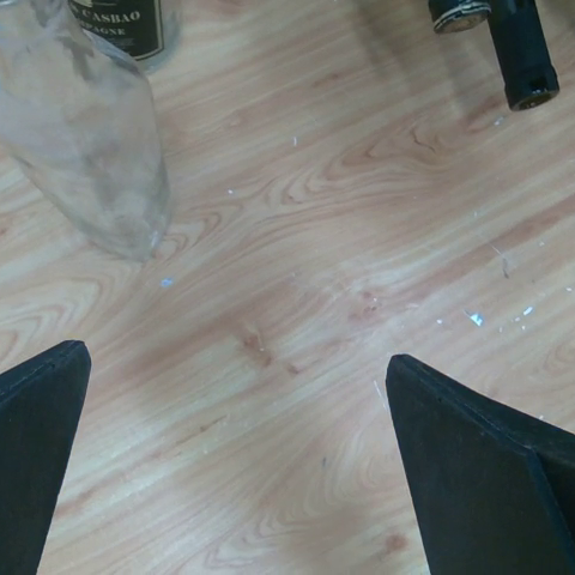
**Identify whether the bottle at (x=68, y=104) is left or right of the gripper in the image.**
Left

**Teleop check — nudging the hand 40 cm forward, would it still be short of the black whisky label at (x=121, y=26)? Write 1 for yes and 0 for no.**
0

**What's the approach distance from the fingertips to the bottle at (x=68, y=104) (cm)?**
8.4 cm

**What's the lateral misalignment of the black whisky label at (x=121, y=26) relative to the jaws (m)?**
Left by 0.078 m

